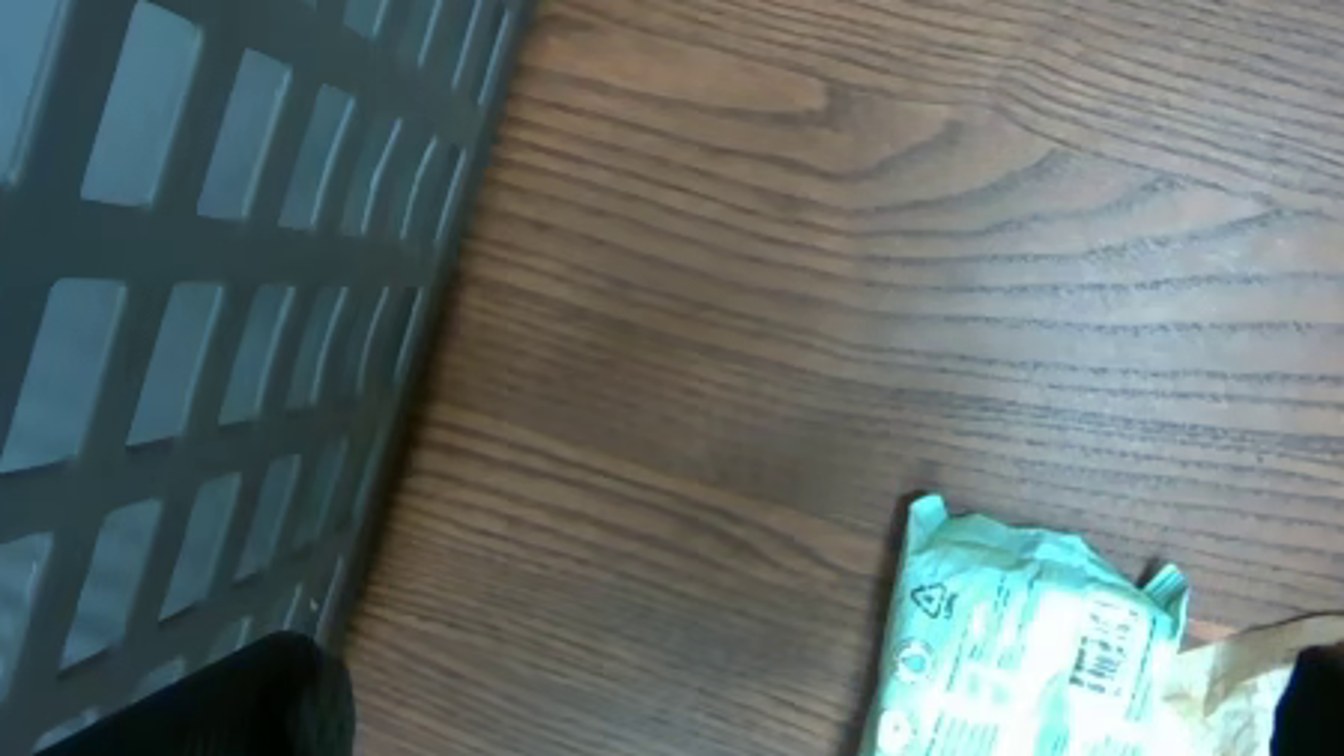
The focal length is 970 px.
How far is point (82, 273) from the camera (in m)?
0.126
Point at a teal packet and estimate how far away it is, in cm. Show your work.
Location: (1028, 646)
Edges: (878, 687), (1141, 745)
Size in the image = sqrt((1141 - 878)**2 + (745 - 687)**2) = 269 px
Actual size ~ 7.1 cm
Depth = focal length * actual size / size in the image = 970 * 7.1 / 269 = 25.6 cm
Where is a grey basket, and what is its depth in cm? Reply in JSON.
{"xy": [186, 4], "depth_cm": 13.0}
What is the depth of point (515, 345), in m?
0.289
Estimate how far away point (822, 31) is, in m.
0.281
